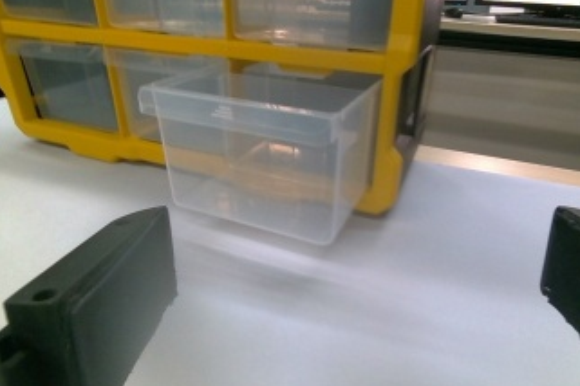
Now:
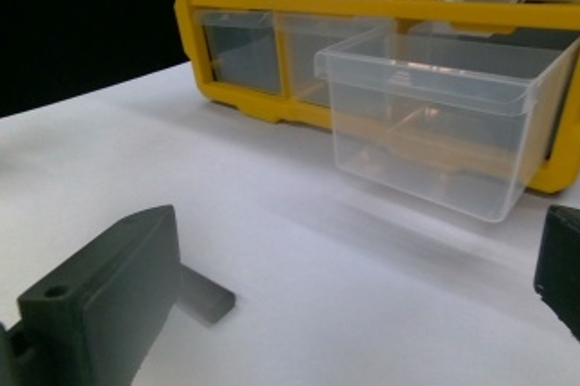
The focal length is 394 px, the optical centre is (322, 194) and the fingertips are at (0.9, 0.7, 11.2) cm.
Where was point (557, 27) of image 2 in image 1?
[363, 72]
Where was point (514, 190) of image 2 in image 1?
[338, 213]
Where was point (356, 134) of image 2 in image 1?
[195, 169]
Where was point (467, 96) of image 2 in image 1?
[282, 128]
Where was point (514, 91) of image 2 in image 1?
[320, 123]
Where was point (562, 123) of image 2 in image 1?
[378, 153]
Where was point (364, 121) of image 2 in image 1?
[204, 157]
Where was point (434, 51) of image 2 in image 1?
[271, 90]
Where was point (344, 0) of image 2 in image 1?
[177, 39]
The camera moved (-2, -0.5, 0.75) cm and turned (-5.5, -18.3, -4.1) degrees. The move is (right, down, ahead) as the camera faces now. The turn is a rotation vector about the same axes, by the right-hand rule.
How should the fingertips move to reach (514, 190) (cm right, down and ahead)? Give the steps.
Match in image 1: (338, 213)
Lens distortion: small
Corrected for the turn = (338, 213) rotated by (5.5, 18.3, 4.1) degrees = (470, 181)
Disparity in x = 470 - 514 = -44 px
Pixels from centre = 470 - 322 = 148 px
Depth = (focal length * move right - pixels from centre * move ahead) / disparity = (394 * (-2) - 148 * 0.75) / (-44) = (-788 - 111) / (-44) = -899 / (-44) = 20.4 cm
Right of the camera = (x - centre x) * depth / focal length = (514 - 322) * 20.4 / 394 = 9.9 cm
Down from the camera = (y - centre y) * depth / focal length = (190 - 194) * 20.4 / 394 = -0.2 cm
Offset = (right, down, depth) - fingertips = (9.9, -0.2, 20.4) - (0.9, 0.7, 11.2) = (9.0, -0.9, 9.2) cm
Would closing now pinch that exact spot? no
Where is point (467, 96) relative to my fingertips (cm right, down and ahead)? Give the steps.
Match in image 1: (282, 128)
Lens distortion: small
Corrected for the turn = (282, 128) rotated by (5.5, 18.3, 4.1) degrees = (416, 88)
Disparity in x = 416 - 467 = -51 px
Pixels from centre = 416 - 322 = 94 px
Depth = (focal length * move right - pixels from centre * move ahead) / disparity = (394 * (-2) - 94 * 0.75) / (-51) = (-788 - 70.5) / (-51) = -858.5 / (-51) = 16.8 cm
Right of the camera = (x - centre x) * depth / focal length = (467 - 322) * 16.8 / 394 = 6.2 cm
Down from the camera = (y - centre y) * depth / focal length = (96 - 194) * 16.8 / 394 = -4.2 cm
Offset = (right, down, depth) - fingertips = (6.2, -4.2, 16.8) - (0.9, 0.7, 11.2) = (5.3, -4.9, 5.6) cm
Would closing now pinch that exact spot? no
